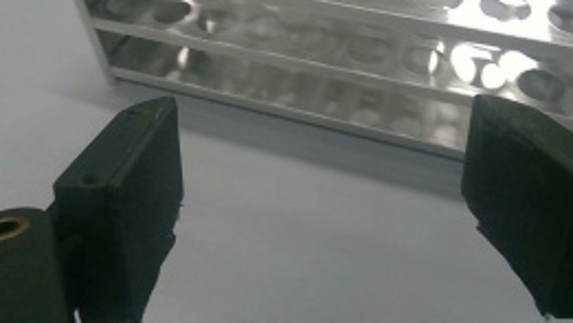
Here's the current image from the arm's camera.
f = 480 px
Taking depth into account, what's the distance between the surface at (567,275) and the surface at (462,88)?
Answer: Roughly 4.5 inches in a straight line.
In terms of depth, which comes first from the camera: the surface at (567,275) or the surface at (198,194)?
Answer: The surface at (567,275), I think.
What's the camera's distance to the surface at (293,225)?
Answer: Its depth is about 7.8 inches.
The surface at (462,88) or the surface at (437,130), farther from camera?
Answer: The surface at (437,130) lies farther out.
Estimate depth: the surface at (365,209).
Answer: Maybe 7.9 inches.
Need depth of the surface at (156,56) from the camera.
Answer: Roughly 9.7 inches from the viewpoint.
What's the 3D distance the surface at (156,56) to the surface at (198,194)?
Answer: Just about 3.4 inches.
